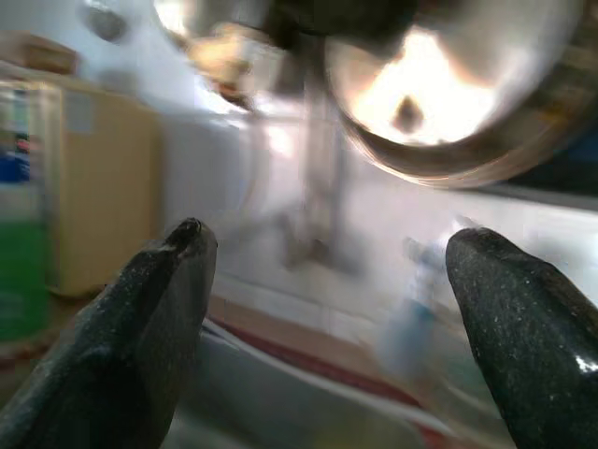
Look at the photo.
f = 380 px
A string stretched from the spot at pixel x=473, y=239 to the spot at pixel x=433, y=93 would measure 284 mm.
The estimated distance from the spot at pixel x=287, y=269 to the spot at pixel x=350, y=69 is 275 mm.
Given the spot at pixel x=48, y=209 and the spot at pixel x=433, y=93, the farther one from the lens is the spot at pixel x=48, y=209.
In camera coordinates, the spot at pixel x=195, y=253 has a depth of 82 mm.
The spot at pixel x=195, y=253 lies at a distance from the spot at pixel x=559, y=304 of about 70 mm.
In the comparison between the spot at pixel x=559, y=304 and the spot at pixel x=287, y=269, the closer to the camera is the spot at pixel x=559, y=304.
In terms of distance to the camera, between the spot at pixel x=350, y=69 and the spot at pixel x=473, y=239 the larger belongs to the spot at pixel x=350, y=69.
